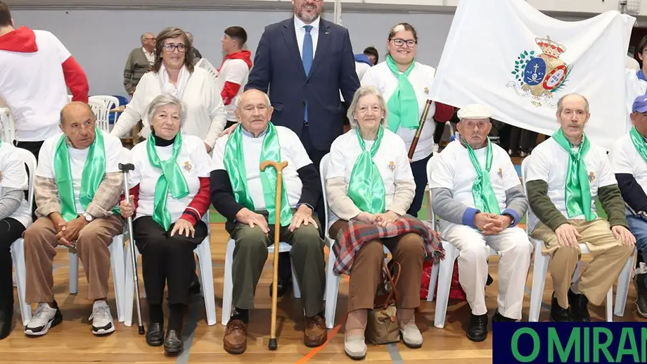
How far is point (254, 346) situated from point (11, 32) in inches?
87.3

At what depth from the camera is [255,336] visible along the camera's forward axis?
348cm

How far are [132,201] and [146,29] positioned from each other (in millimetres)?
9152

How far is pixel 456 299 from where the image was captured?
162 inches

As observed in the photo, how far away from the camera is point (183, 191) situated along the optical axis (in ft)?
11.7

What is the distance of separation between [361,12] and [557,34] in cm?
841

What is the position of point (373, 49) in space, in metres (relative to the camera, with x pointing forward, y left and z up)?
(9.67, -0.69, 1.82)

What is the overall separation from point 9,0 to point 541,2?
8371mm

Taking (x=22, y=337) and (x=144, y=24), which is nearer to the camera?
(x=22, y=337)

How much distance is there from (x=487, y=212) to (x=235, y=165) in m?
1.32

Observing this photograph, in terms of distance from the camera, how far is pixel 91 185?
3.56m

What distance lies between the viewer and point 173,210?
3560 mm

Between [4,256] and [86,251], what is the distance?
1.33 feet

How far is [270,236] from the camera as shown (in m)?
3.48

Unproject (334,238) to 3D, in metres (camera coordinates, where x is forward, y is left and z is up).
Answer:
(3.58, -0.06, -0.29)

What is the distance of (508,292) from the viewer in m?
3.49

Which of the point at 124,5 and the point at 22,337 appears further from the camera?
the point at 124,5

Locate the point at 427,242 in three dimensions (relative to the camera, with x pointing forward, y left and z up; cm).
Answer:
(347, -52, -30)

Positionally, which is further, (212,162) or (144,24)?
(144,24)

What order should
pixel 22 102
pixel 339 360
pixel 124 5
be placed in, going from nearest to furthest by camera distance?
pixel 339 360 < pixel 22 102 < pixel 124 5

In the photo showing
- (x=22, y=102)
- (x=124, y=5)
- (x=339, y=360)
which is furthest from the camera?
(x=124, y=5)

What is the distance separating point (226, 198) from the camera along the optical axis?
349 cm

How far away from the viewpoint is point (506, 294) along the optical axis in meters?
3.50
